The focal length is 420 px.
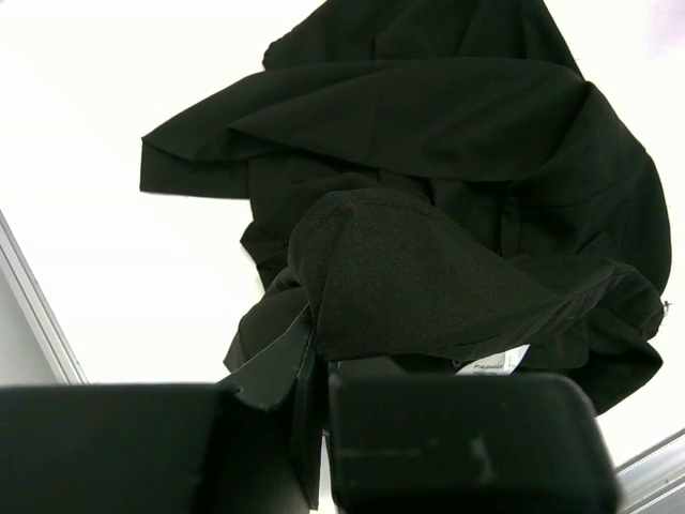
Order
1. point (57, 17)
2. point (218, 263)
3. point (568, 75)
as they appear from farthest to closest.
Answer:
point (57, 17) → point (218, 263) → point (568, 75)

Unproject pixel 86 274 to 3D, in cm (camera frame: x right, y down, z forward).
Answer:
(-25.4, 1.2, 40.6)

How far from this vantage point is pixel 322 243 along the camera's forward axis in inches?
4.26

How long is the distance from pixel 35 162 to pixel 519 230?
46.8 cm

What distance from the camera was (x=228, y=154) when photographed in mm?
359

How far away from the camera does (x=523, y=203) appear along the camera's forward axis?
1.011 feet

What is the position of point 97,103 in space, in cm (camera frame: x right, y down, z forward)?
(-24.9, -16.1, 41.7)

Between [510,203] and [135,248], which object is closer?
[510,203]

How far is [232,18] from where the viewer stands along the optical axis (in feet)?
1.313

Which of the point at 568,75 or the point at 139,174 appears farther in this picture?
the point at 139,174

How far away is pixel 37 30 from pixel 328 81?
0.333 meters

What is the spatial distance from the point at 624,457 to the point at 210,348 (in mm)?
354

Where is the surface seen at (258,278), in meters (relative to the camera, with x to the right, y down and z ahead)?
(-0.078, 0.015, 0.378)

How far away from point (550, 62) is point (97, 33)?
432 millimetres

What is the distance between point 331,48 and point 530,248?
0.239m

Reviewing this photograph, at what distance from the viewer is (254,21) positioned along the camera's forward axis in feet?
1.300

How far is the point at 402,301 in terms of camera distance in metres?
0.104

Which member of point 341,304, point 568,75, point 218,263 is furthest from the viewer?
point 218,263

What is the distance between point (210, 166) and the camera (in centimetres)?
38.4

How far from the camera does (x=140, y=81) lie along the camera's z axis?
41.1 centimetres

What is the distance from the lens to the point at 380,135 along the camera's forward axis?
1.109 feet

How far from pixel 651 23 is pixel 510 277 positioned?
0.359 m

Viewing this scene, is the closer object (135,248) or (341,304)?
(341,304)
